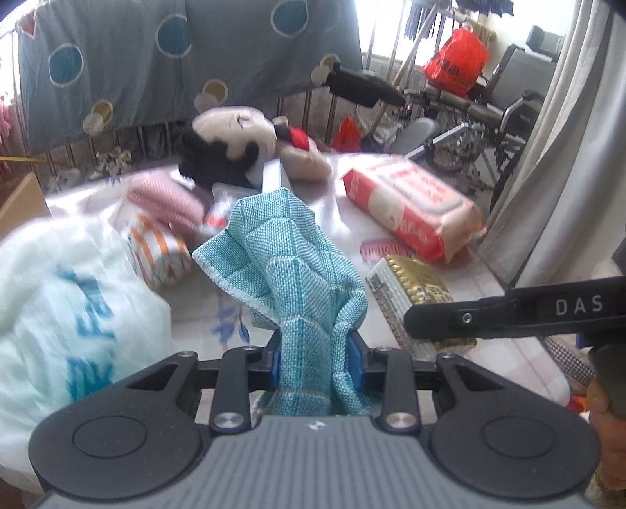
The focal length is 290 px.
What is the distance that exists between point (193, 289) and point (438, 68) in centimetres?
125.4

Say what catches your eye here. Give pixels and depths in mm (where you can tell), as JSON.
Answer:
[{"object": "orange-striped rolled towel", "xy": [160, 250], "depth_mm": 228}, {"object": "teal woven cloth", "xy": [289, 269], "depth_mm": 131}, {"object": "red-and-white wet-wipe pack", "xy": [411, 203], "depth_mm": 340}, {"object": "pink cloth", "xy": [164, 196], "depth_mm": 247}, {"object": "plush doll", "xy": [242, 152], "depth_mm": 321}, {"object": "white plastic bag", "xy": [59, 313]}]

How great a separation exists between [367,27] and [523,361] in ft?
5.287

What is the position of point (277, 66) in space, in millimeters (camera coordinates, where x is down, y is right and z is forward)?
(-943, -183, 1140)

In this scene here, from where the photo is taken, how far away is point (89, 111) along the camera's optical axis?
36.10 inches

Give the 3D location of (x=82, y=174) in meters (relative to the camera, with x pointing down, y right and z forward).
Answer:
(-0.470, -1.212, 1.094)

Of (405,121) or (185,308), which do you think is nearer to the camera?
(185,308)

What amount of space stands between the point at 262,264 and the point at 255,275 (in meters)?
0.014

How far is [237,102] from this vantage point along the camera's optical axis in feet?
3.979

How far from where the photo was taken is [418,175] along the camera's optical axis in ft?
1.252

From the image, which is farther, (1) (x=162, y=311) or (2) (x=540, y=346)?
(2) (x=540, y=346)

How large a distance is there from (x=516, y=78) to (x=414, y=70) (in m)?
0.596

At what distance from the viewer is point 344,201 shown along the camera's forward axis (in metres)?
0.409

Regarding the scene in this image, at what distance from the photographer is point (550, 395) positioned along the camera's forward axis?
8.02 inches

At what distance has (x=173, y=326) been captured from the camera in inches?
9.34

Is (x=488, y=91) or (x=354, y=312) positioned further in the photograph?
(x=488, y=91)

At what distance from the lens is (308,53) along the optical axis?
3.725 ft

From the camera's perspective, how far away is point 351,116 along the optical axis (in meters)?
1.491
